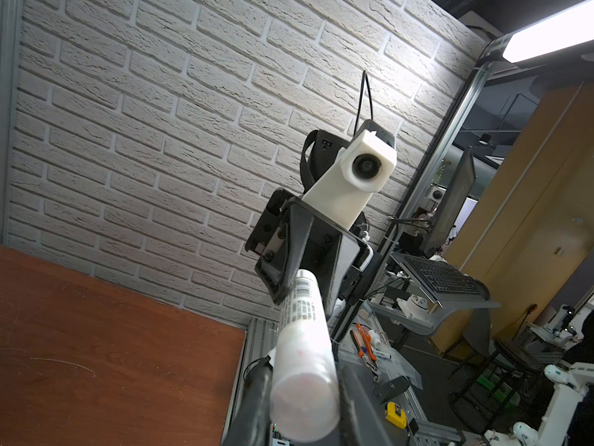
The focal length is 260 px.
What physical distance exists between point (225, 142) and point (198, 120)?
0.076 meters

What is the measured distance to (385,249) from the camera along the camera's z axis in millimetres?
731

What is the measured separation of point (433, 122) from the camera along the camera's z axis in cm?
65.3

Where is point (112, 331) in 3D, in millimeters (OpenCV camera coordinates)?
(-425, 235, 601)

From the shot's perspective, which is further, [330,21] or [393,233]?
[393,233]

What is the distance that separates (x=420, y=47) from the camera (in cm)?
59.6

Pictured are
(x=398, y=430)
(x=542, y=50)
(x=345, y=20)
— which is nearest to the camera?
(x=542, y=50)

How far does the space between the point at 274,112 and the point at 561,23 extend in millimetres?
542

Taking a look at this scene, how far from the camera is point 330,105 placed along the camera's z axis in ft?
2.070

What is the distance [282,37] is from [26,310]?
78.7 cm

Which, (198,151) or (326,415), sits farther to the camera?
(198,151)

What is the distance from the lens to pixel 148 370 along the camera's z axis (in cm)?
55.7

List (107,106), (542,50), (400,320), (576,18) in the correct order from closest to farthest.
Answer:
(576,18) → (542,50) → (107,106) → (400,320)

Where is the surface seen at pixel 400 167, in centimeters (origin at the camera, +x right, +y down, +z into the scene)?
(28.2, -14.1, 68.7)

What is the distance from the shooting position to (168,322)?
2.235 ft

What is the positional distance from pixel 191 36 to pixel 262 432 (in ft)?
2.326

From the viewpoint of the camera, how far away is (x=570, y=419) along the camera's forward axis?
24.87 inches

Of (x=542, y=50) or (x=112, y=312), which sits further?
(x=112, y=312)

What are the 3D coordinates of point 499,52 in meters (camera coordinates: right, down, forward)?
(0.433, -0.339, 0.539)

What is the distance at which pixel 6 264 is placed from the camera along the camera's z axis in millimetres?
641

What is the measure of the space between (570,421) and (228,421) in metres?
0.870

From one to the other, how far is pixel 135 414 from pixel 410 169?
2.615ft

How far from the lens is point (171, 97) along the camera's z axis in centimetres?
62.0
